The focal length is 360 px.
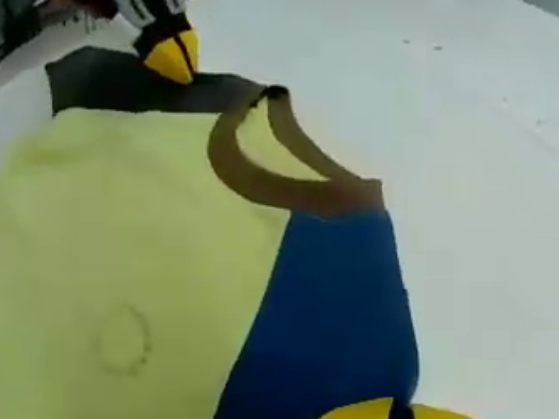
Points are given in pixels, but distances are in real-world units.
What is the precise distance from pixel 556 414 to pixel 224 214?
175 millimetres

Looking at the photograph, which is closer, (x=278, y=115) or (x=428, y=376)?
(x=428, y=376)

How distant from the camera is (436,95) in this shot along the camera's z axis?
25.8cm

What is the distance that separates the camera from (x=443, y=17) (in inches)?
17.13

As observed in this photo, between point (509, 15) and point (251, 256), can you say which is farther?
point (509, 15)

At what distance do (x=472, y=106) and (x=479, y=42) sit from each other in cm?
19.1

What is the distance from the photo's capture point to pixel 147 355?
0.132 meters

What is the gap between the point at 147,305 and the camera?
0.148 m

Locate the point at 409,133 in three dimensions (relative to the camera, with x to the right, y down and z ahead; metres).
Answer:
(0.084, -0.051, 0.221)

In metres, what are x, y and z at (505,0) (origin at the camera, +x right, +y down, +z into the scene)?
(0.473, -0.514, 0.607)

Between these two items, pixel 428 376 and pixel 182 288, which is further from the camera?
pixel 182 288

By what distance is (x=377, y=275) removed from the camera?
145 millimetres

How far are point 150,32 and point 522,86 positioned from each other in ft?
1.148

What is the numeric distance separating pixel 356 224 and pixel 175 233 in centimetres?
8.9

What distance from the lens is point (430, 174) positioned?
192 mm

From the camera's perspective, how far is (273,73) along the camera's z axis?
30.3 cm

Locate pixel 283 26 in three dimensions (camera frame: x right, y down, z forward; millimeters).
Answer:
(-10, -227, 407)

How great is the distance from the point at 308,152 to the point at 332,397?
136mm

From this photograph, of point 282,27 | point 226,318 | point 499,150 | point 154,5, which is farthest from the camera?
point 282,27

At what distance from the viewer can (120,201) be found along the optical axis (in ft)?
0.651

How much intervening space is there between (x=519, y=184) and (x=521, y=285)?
7.7cm

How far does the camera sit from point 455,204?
0.569 ft

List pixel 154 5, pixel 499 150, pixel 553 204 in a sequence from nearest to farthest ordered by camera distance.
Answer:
pixel 553 204 < pixel 499 150 < pixel 154 5
